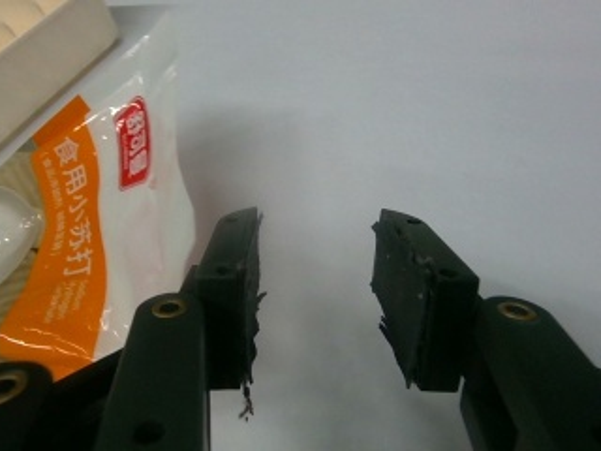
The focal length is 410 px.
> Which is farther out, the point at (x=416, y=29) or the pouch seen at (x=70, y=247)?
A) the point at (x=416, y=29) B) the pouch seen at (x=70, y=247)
A
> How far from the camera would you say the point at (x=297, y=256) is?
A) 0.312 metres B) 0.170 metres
B
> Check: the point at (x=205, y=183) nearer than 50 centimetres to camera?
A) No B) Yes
B
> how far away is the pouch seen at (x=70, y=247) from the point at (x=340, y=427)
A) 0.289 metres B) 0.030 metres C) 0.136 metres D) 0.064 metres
C
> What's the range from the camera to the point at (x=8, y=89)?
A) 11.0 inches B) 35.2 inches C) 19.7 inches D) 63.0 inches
A
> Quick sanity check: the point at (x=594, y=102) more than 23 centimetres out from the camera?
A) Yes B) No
B
